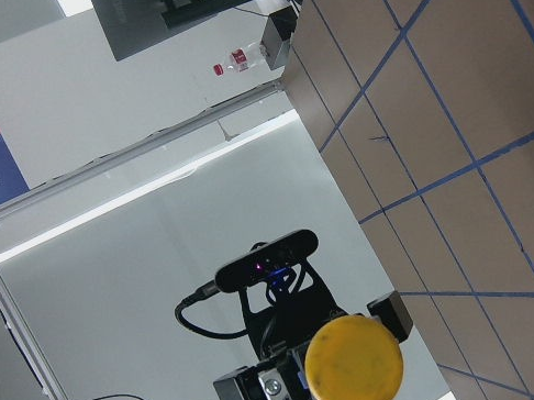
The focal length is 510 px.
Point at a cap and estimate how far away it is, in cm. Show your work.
Position in the image: (355, 366)
Edges: (304, 366), (403, 366)
Size in pixels = 403 - 304 = 99 px
Actual size ~ 3.9 cm
Distance from the camera = focal length * actual size / size in pixels = 510 * 3.9 / 99 = 20.1 cm
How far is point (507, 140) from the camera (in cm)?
71.8
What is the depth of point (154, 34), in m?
1.44
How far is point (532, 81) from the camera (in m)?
0.62
